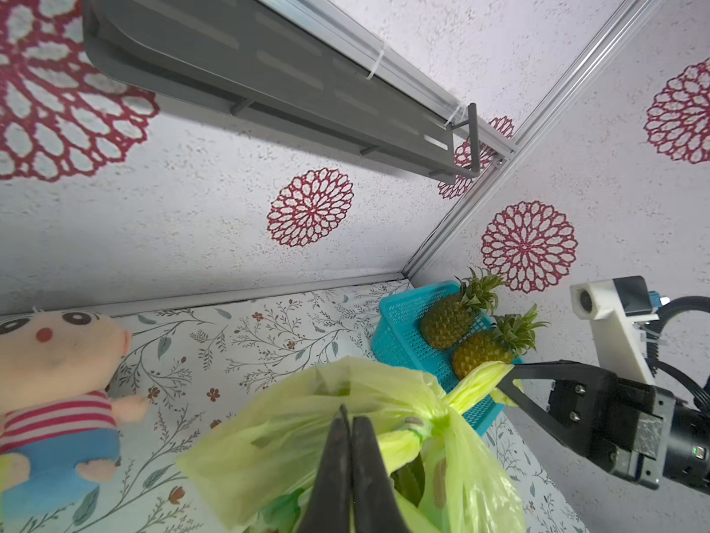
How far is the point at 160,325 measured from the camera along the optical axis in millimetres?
424

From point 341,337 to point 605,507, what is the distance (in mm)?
669

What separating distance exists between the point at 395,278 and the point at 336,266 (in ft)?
0.76

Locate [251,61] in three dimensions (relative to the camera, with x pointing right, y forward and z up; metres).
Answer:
(-0.075, 0.216, 0.139)

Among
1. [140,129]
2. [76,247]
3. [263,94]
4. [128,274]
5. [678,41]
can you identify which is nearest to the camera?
[263,94]

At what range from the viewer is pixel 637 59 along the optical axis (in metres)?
0.55

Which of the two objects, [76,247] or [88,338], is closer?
[88,338]

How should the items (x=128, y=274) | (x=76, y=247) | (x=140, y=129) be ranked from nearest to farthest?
(x=140, y=129) < (x=76, y=247) < (x=128, y=274)

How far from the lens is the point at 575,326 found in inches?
25.94

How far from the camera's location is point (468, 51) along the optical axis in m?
0.43

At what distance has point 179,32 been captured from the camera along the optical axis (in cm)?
18.1

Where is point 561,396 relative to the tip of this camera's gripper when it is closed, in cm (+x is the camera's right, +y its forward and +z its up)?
(16.9, 14.8, -5.0)

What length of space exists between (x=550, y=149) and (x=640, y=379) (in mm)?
581

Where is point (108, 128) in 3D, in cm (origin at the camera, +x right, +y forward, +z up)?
(-22.5, 27.3, 11.8)

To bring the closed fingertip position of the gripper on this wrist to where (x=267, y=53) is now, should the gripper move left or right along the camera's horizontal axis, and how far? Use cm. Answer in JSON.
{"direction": "left", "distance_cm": 6.8}

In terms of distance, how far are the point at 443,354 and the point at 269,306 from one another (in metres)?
0.42

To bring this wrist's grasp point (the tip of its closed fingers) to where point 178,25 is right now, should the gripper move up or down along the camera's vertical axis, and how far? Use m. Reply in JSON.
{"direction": "up", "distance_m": 0.188}

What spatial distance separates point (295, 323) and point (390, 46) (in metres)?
0.42

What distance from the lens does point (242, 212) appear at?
0.43 metres

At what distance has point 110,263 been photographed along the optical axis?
370 millimetres

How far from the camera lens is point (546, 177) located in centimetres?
67.1

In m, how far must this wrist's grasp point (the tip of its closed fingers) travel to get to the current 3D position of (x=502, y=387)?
0.20

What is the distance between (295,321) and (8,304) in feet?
1.16

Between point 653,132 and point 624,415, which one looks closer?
point 624,415

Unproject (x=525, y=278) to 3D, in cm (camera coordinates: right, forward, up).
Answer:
(41.7, 72.4, -2.8)

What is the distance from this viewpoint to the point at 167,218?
1.216 feet

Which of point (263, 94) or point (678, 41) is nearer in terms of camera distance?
point (263, 94)
